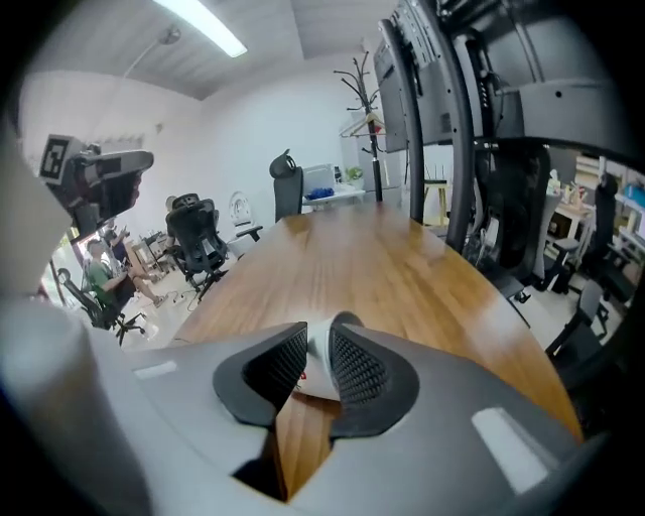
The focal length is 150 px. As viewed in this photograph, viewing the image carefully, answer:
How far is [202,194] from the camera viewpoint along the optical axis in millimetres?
2119

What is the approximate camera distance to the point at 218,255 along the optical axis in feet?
4.76

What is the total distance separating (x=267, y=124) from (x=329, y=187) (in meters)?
1.70

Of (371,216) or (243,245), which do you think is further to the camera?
(243,245)

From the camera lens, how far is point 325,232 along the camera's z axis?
54.1 cm

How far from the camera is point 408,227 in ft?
1.46

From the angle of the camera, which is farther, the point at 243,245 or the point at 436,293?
the point at 243,245

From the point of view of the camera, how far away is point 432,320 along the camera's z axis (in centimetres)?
17.4

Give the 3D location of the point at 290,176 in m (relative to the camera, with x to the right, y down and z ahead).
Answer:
(-0.222, -0.545, 0.980)

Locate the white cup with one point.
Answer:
[317,378]

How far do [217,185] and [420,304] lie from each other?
292.6 cm

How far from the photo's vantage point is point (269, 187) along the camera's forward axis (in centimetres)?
213.1

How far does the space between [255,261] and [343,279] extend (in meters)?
0.28

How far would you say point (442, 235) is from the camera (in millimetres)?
537

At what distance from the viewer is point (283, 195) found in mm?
1106

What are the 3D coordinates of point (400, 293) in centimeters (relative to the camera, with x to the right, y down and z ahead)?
(12.8, 6.4, 23.1)

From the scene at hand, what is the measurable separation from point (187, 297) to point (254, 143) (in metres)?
2.38

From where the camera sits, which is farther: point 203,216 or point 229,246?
point 229,246
